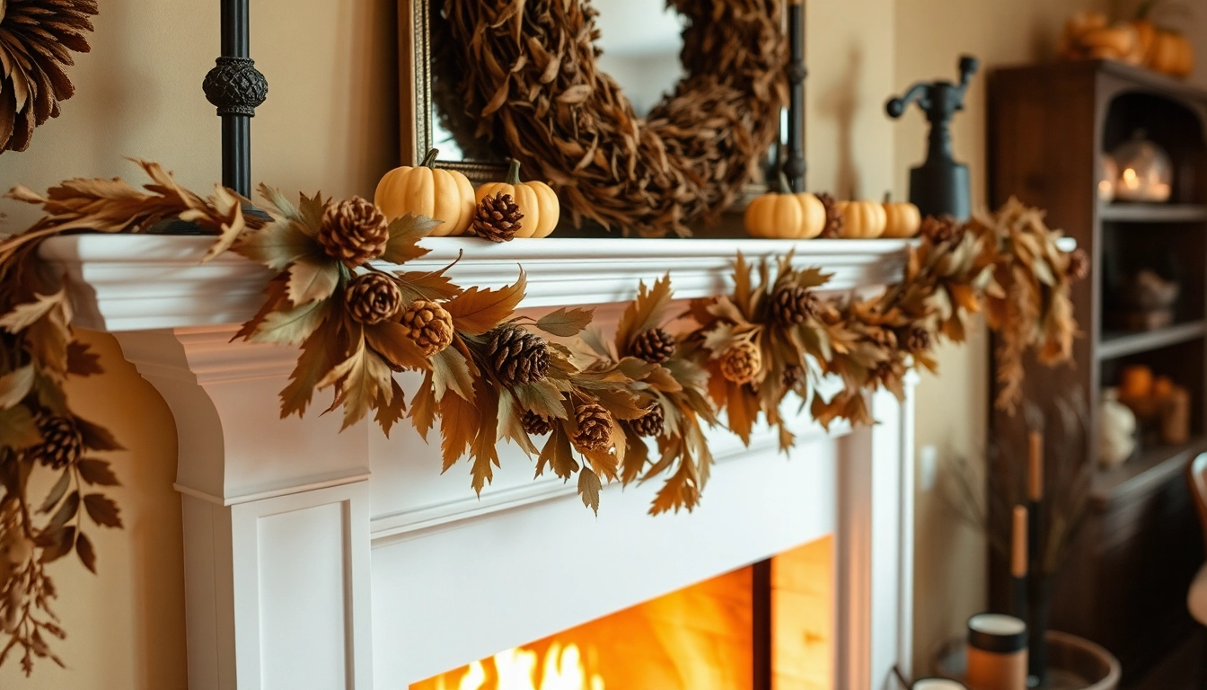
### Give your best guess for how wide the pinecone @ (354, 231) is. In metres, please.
0.07

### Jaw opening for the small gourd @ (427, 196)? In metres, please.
0.11

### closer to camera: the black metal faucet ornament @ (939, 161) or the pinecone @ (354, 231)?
pinecone

